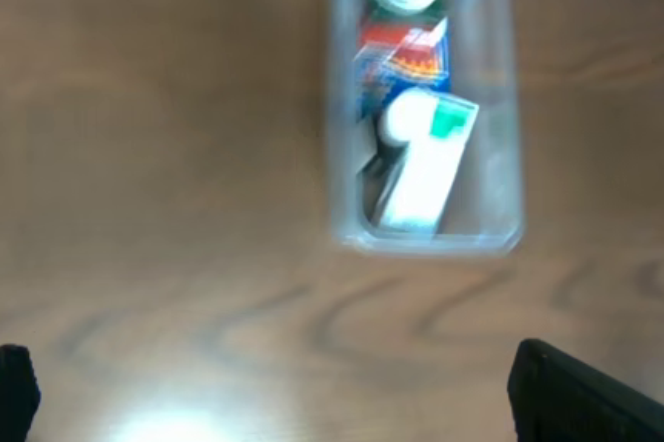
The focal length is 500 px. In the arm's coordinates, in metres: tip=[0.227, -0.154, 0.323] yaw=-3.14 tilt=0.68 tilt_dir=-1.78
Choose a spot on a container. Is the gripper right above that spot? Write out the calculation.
Container: at (478, 227)
Where the gripper would land: (190, 310)
Gap right in the image ≈ 0.264 m
Gap up in the image ≈ 0.077 m
Image right, in the arm's axes = (cos(yaw), sin(yaw)) = (cos(-3.14), sin(-3.14)) = (-1.000, -0.002)
Image up, in the arm's axes = (-sin(yaw), cos(yaw)) = (0.002, -1.000)
Move = gap right × image right + gap up × image up = 0.264 × (-1.000, -0.002) + 0.077 × (0.002, -1.000) = (-0.264, -0.078) m
New position = tip + move = (0.227, -0.154) + (-0.264, -0.078) = (-0.037, -0.232) m
Length of the move = √((-0.264)² + (-0.078)²) = 0.275 m
Lined up (within 0.02 m)? 0.275 ≥ 0.02, so no
